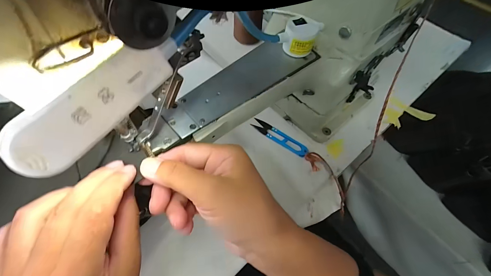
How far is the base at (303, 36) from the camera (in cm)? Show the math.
Edges: (308, 17), (289, 55)
Physical span ≈ 5.0 cm
Span in pixels = √((308 − 289)² + (55 − 17)²) = 42 px
Focal length ≈ 240 px
Distance = focal length × physical span ÷ span in pixels = 240 × 5.0 ÷ 42 = 28.6 cm
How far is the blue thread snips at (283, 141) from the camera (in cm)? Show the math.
Edges: (254, 118), (309, 151)
Physical span ≈ 10.2 cm
Span in pixels = √((309 − 254)² + (151 − 118)²) = 64 px
Distance = focal length × physical span ÷ span in pixels = 240 × 10.2 ÷ 64 = 38.2 cm
